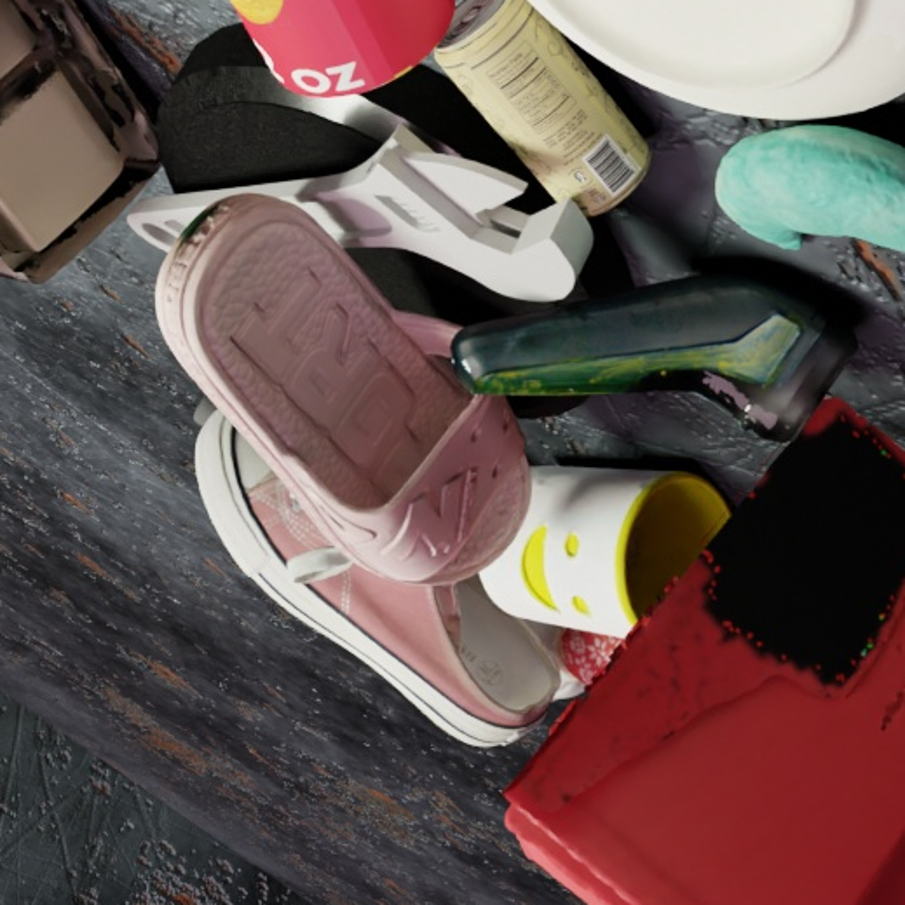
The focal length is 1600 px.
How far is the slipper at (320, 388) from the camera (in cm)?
65.0
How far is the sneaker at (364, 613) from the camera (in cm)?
83.4
